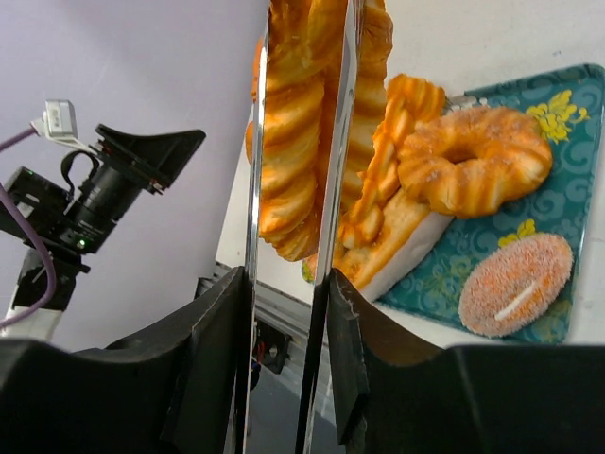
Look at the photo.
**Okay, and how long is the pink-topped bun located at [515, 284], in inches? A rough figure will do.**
My estimate is 4 in.

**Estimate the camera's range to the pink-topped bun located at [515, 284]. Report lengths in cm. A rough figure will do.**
Roughly 31 cm from the viewpoint.

